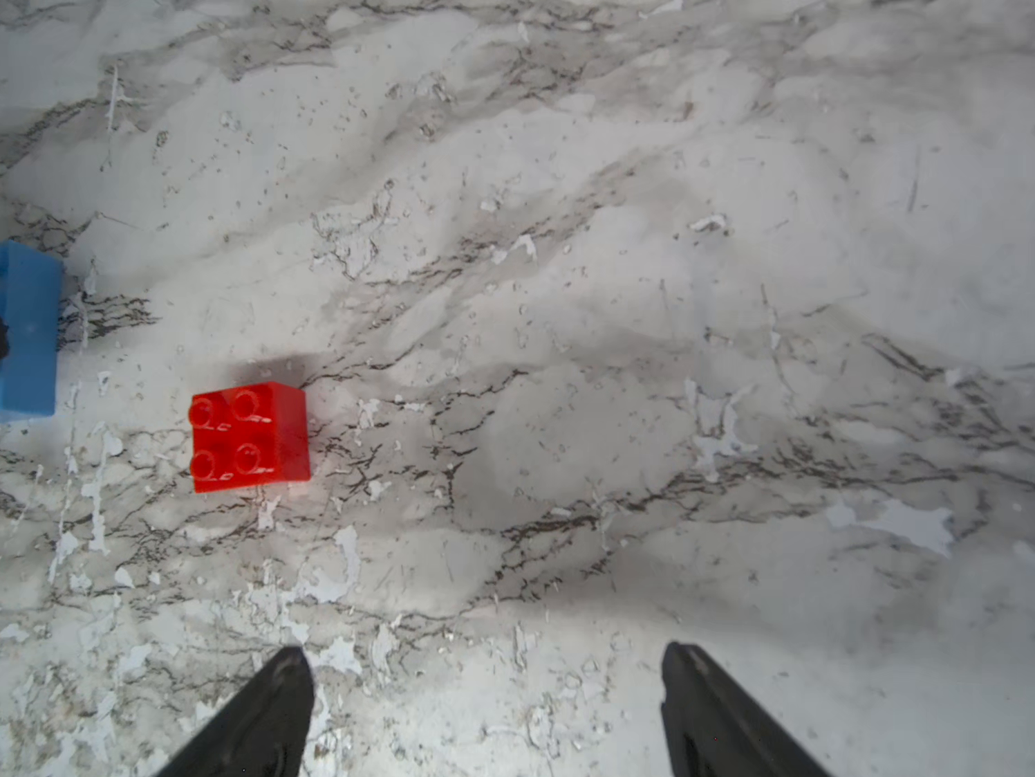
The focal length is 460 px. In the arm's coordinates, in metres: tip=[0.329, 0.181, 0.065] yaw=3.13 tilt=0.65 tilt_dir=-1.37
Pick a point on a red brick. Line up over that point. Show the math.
Red brick: at (249, 437)
Going straight down, the gripper lands at: (507, 611)
Gap right in the image: about -0.081 m
Gap up in the image: about 0.052 m
Image right, in the arm's axes = (cos(yaw), sin(yaw)) = (cos(3.13), sin(3.13)) = (-1.000, 0.012)
Image up, in the arm's axes = (-sin(yaw), cos(yaw)) = (-0.012, -1.000)
Move = gap right * image right + gap up * image up = -0.081 * (-1.000, 0.012) + 0.052 * (-0.012, -1.000) = (0.080, -0.053) m
Target = tip + move = (0.329, 0.181) + (0.080, -0.053) = (0.409, 0.128) m
Distance to move = sqrt(0.080^2 + (-0.053)^2) = 0.096 m
Already lined up (within 0.02 m)? 0.096 >= 0.02, so no
